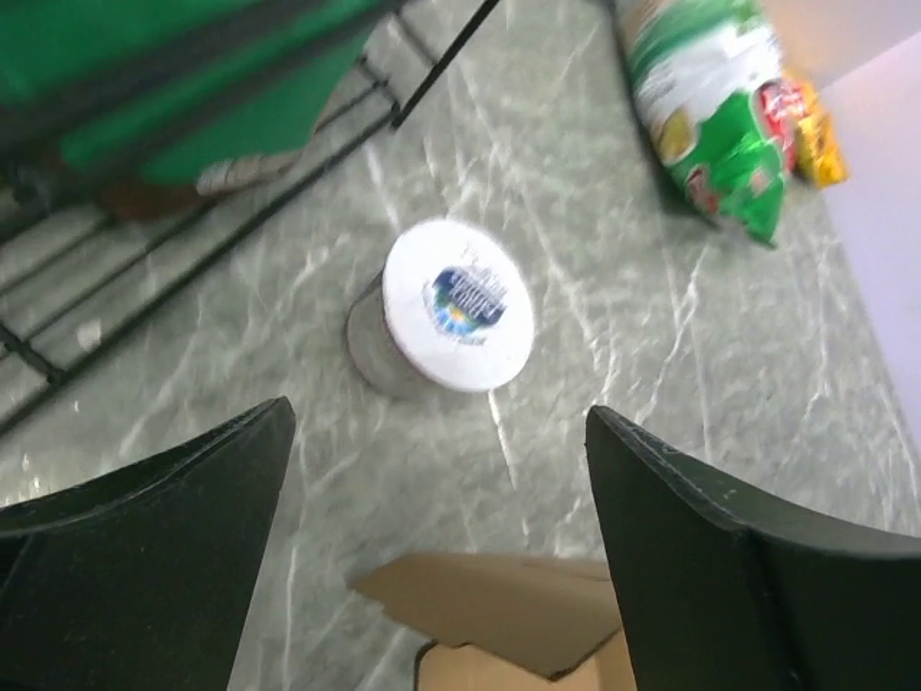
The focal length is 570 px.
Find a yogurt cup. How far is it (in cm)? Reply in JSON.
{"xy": [442, 320], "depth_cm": 22.2}
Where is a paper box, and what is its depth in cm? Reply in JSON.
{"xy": [510, 622], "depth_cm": 17.4}
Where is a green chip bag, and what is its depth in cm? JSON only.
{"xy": [705, 61], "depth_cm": 40.6}
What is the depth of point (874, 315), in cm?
68.1
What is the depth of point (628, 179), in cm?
44.3
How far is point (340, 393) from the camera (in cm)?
25.7
